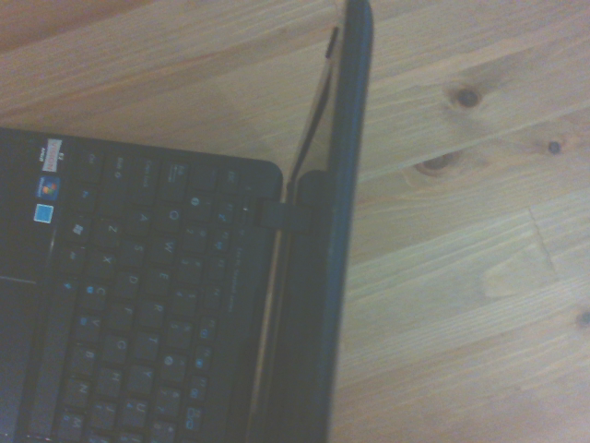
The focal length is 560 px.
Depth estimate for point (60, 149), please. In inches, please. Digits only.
13.2
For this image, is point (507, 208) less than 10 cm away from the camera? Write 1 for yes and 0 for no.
0
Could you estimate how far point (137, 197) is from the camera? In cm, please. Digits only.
33.0
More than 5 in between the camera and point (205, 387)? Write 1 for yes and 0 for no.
1
